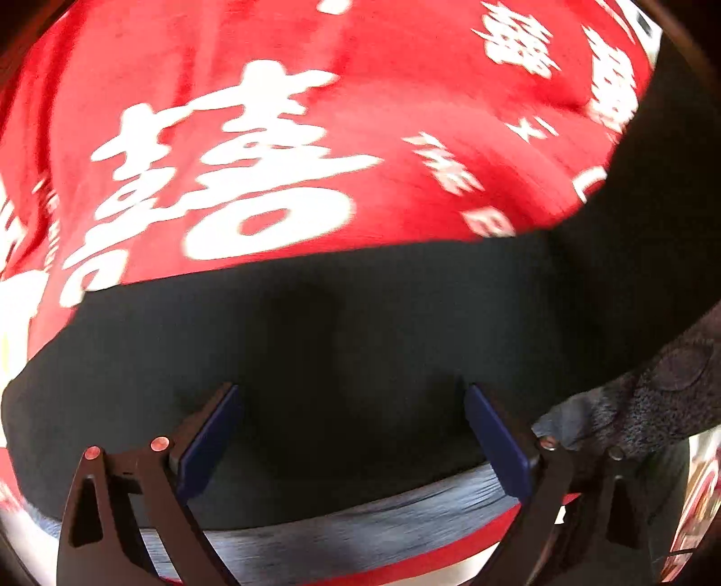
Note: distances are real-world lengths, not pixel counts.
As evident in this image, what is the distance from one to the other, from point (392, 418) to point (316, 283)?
0.080 metres

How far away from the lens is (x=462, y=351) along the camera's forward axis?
0.136 metres

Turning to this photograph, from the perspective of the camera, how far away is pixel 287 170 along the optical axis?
0.742ft

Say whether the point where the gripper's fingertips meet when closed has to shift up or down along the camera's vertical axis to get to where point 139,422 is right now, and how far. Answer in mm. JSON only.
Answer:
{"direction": "down", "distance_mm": 31}

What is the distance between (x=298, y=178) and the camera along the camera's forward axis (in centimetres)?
21.9

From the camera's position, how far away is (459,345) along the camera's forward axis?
13.7 cm

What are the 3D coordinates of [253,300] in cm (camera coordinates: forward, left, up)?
(14.5, 5.5, 0.4)

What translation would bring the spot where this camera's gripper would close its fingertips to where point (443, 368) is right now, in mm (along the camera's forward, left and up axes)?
(2, -45, 4)

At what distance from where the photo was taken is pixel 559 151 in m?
0.311

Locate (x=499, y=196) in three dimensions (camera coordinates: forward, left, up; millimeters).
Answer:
(215, -133, 101)

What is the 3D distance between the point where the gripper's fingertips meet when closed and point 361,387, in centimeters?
0.6

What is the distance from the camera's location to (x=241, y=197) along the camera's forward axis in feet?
0.694

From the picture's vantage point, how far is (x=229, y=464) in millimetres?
109

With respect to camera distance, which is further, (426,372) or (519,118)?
(519,118)

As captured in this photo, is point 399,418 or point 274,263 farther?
point 274,263

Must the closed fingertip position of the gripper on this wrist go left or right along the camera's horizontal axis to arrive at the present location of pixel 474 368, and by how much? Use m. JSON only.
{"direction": "right", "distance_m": 0.063}

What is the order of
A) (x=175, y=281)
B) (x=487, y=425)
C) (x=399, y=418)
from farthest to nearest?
(x=175, y=281) > (x=399, y=418) > (x=487, y=425)

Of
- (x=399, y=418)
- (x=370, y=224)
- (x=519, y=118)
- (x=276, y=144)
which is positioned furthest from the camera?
(x=519, y=118)

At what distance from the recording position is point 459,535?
4.18 inches

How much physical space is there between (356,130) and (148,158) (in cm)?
28.0

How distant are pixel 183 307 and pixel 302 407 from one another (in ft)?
0.302

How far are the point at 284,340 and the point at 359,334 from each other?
38 mm

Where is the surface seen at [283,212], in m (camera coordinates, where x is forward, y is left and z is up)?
(0.200, 0.055, 0.073)

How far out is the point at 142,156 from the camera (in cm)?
25.3

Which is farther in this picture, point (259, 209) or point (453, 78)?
point (453, 78)

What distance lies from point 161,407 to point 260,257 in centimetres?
11.6

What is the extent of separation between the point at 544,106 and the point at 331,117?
0.465m
